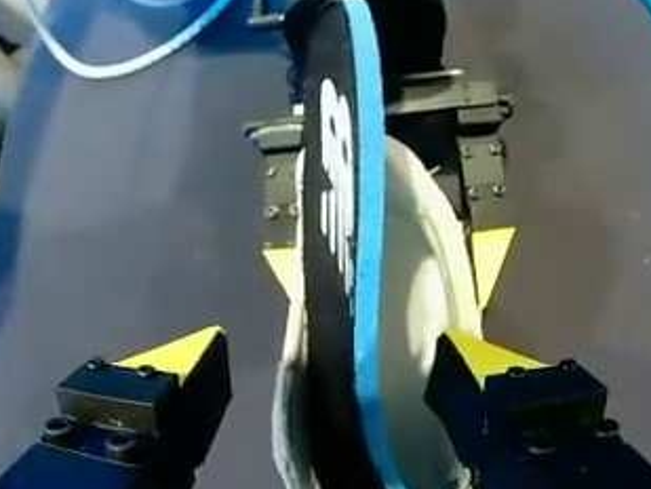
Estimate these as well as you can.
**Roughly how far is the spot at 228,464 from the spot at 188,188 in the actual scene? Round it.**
19 cm.

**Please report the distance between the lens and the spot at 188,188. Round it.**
30 cm.

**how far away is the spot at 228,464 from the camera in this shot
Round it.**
24 cm.

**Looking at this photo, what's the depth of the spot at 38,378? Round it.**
30 cm.

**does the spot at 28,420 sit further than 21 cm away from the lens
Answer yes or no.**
Yes.

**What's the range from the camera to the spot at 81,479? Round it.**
6 cm.

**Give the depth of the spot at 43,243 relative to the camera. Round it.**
34 cm.

